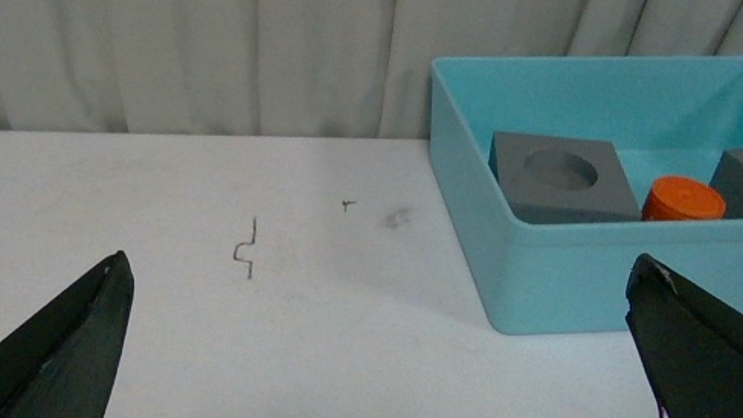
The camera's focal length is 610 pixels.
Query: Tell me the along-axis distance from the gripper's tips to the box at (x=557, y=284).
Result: 0.204 meters
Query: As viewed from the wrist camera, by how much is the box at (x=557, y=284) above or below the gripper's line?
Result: Down 0.203 meters
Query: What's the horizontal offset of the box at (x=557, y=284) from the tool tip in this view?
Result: Right 0.145 meters
